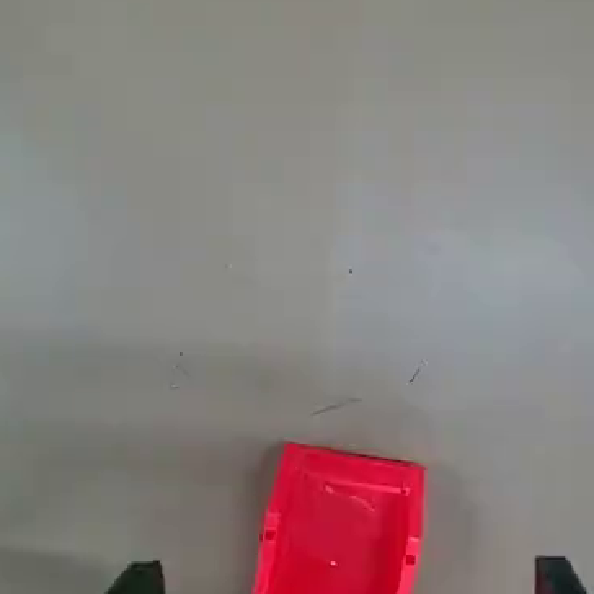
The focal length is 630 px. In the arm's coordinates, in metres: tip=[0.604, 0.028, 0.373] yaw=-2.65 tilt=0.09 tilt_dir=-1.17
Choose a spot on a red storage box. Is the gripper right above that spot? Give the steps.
Red storage box: pixel (340, 552)
Where the gripper would land: (378, 397)
Offset right in the image ~ -0.033 m
Offset up in the image ~ -0.127 m
Image right, in the arm's axes = (cos(yaw), sin(yaw)) = (cos(-2.65), sin(-2.65)) = (-0.882, -0.472)
Image up, in the arm's axes = (-sin(yaw), cos(yaw)) = (0.472, -0.882)
Move = offset right * image right + offset up * image up = -0.033 * (-0.882, -0.472) + (-0.127) * (0.472, -0.882) = (-0.031, 0.128) m
New position = tip + move = (0.604, 0.028) + (-0.031, 0.128) = (0.573, 0.156) m
Distance to move = sqrt((-0.031)**2 + 0.128**2) = 0.132 m
Lined up (within 0.02 m)? 0.132 >= 0.02, so no
